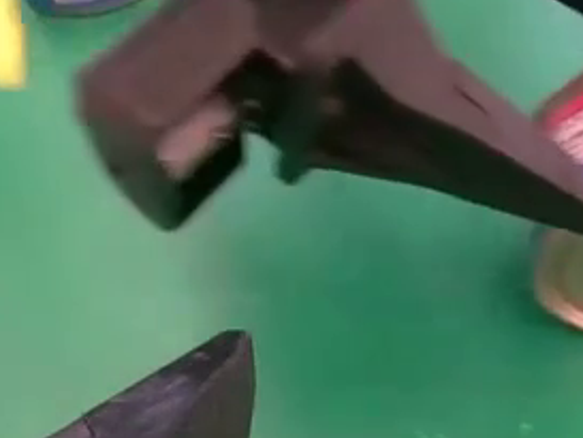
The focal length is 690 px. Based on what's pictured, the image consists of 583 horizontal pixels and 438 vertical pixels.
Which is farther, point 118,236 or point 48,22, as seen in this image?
point 48,22

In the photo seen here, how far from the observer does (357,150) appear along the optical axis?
16.3 centimetres

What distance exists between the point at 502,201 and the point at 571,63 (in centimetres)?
16.3

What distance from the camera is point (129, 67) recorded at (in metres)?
0.116

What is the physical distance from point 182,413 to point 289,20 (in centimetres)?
7.5

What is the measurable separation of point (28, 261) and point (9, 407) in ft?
0.187

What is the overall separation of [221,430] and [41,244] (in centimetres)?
19.3

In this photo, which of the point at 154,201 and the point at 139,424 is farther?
the point at 154,201

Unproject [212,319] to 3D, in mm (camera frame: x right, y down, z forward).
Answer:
(-25, 33, 231)

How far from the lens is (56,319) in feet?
0.792

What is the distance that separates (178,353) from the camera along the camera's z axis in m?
0.225

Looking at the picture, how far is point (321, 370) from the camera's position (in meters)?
0.212

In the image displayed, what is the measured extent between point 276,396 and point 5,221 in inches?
5.22

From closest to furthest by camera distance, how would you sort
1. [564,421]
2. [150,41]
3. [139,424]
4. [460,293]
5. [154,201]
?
[139,424], [150,41], [154,201], [564,421], [460,293]

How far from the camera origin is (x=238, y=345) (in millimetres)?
100

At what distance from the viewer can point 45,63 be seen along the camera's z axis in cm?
33.7

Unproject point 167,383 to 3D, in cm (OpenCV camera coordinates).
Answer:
(-1.5, 2.0, 8.6)

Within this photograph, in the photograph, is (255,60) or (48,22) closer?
(255,60)

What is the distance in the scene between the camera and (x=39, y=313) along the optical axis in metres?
0.244

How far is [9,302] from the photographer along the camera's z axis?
249mm

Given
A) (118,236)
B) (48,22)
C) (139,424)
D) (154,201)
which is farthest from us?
(48,22)

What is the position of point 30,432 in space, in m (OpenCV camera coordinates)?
(-0.077, 0.064, 0.215)
